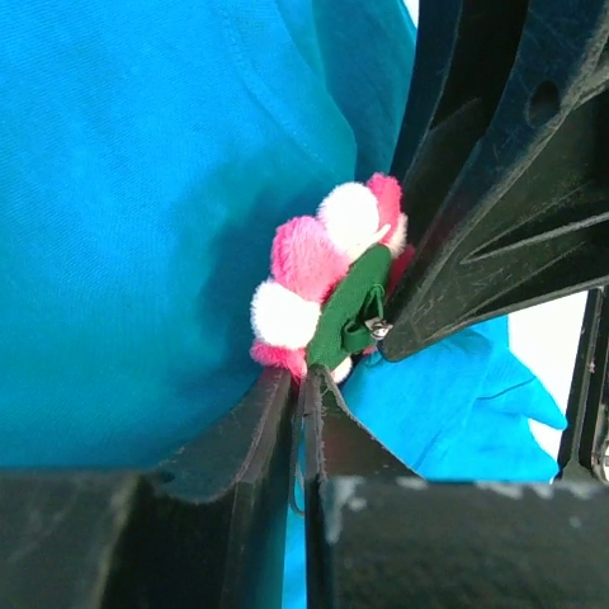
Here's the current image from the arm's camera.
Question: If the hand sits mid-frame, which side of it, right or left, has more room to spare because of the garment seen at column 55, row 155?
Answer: right

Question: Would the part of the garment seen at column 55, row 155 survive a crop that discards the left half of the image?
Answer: no

